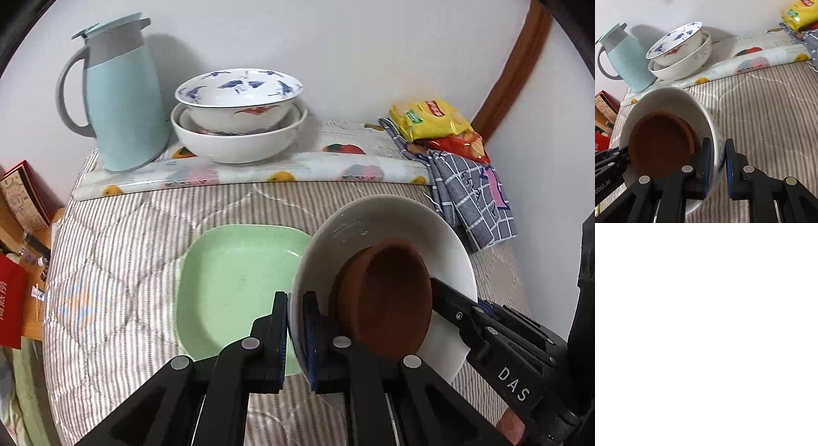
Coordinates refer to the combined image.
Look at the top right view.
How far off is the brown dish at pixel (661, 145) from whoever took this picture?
133 millimeters
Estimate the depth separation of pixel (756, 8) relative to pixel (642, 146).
198 millimeters
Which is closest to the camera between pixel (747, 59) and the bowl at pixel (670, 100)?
The bowl at pixel (670, 100)
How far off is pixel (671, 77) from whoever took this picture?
334 millimeters
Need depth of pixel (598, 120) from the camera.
726 millimeters
